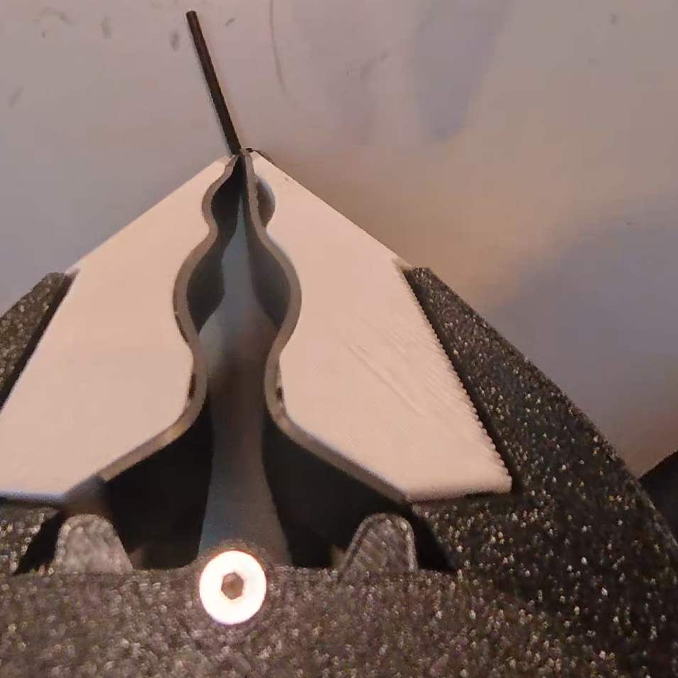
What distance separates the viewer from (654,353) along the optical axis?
15.4 cm

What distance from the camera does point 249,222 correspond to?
0.404ft

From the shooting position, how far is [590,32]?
154 millimetres

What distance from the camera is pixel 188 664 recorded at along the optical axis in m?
0.052

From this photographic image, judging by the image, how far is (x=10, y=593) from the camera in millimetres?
53

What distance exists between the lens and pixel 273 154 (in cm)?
14.7

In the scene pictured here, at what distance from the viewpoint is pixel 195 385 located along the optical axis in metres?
0.077
